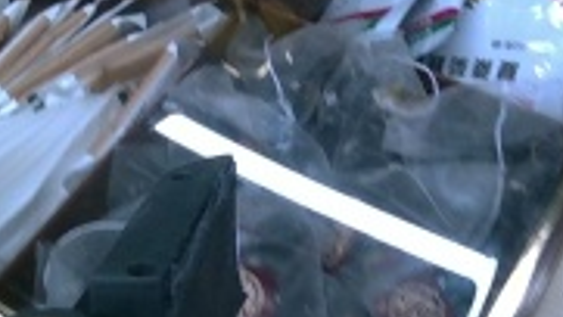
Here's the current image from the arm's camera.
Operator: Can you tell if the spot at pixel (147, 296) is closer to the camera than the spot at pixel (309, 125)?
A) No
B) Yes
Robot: B
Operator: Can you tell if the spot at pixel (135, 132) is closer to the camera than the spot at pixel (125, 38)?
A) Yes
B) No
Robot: A
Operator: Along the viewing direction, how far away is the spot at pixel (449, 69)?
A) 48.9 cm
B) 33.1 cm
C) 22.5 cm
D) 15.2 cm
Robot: C
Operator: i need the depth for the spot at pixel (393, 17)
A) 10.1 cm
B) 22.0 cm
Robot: B
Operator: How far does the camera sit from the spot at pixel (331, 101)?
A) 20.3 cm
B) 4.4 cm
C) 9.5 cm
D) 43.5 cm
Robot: A
